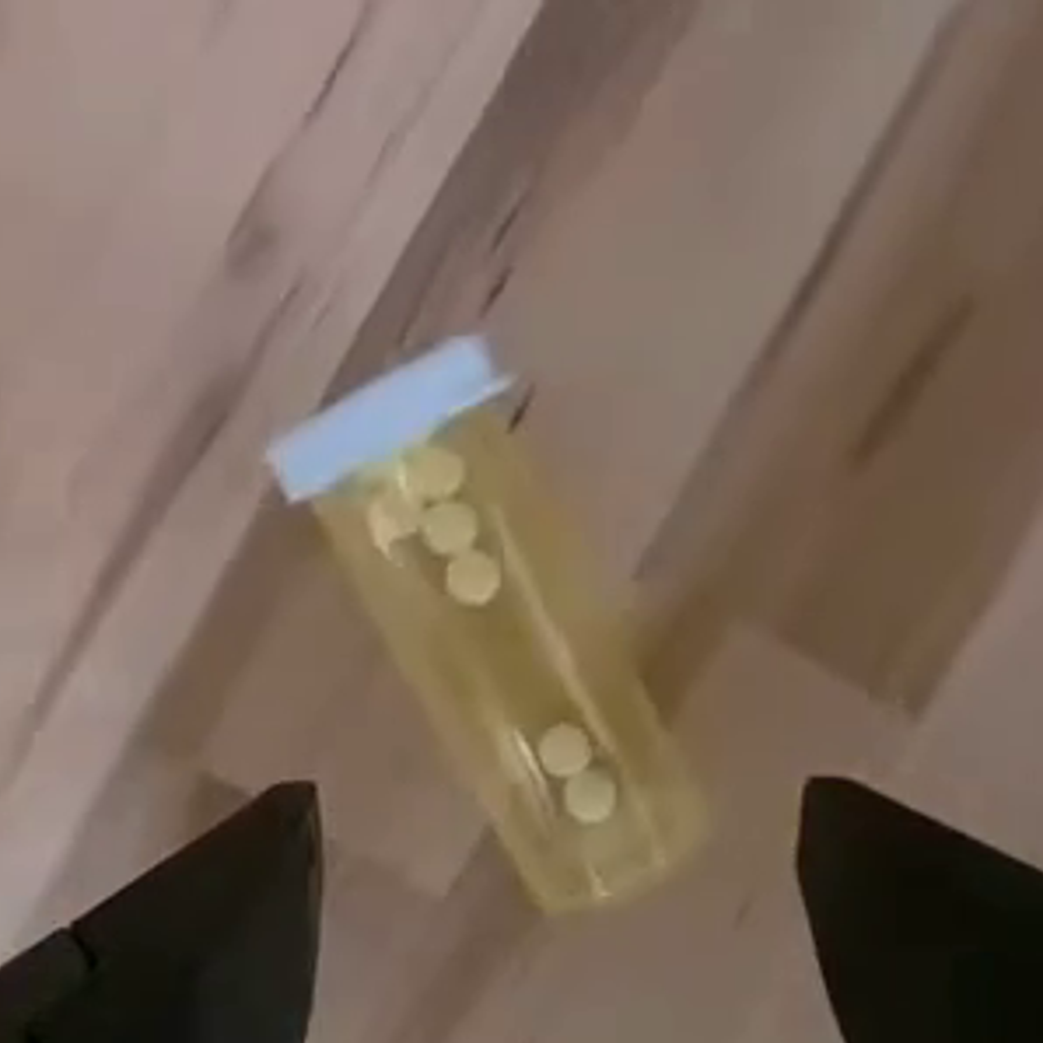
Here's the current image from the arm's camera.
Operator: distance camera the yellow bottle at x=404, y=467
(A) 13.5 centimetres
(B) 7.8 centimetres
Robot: A
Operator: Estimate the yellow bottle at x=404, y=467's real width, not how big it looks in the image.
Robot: 2.5 centimetres
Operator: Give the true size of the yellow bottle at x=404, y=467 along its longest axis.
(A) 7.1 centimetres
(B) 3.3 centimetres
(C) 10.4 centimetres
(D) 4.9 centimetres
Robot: A
